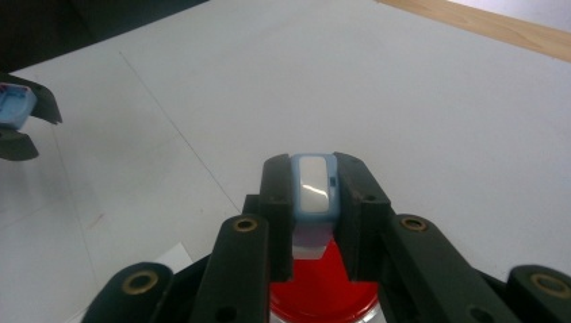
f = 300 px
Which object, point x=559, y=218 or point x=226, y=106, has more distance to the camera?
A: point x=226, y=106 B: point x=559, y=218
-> A
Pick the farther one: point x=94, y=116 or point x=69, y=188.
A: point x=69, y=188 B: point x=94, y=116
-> B
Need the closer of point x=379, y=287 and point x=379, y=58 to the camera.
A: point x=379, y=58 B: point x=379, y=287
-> B
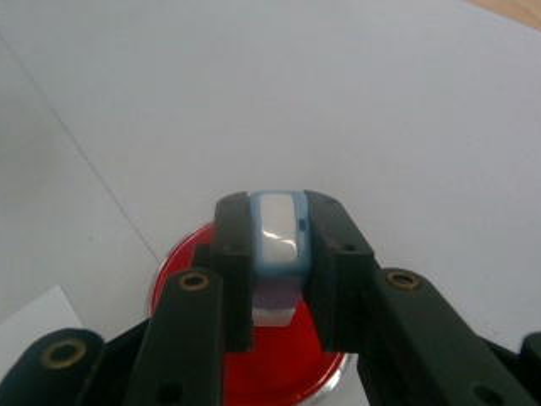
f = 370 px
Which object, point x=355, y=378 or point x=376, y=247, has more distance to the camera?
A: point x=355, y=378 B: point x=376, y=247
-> B
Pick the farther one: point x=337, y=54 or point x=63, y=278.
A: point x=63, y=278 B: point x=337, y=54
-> B
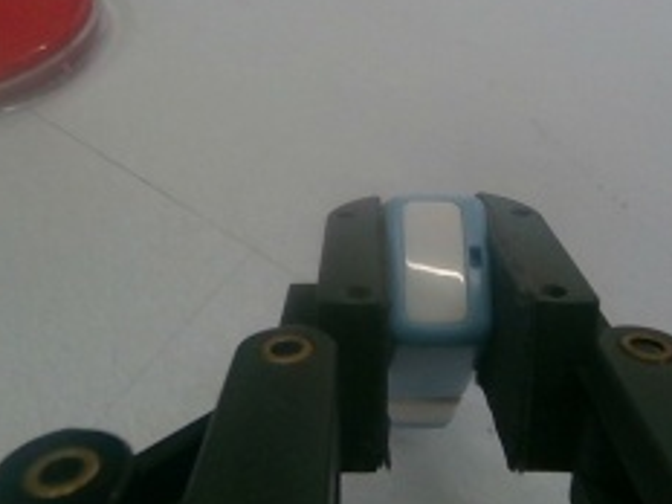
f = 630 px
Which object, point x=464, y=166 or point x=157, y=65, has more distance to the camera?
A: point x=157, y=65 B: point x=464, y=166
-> A
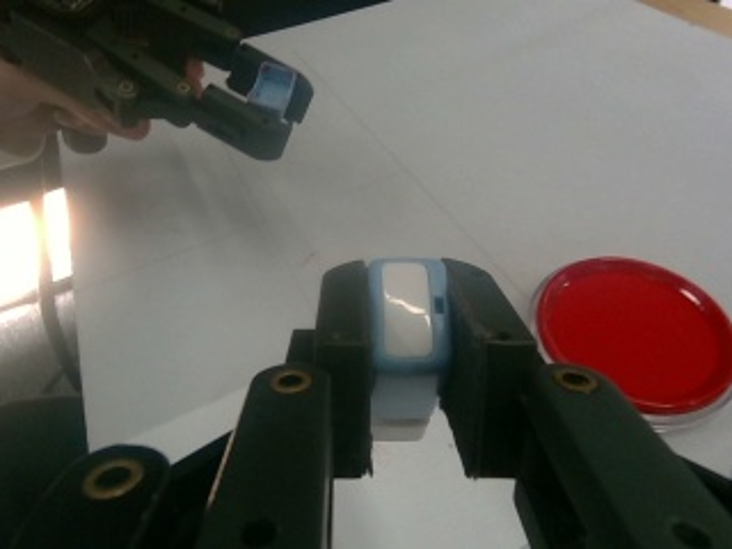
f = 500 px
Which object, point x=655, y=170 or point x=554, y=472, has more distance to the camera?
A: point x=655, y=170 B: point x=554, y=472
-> A
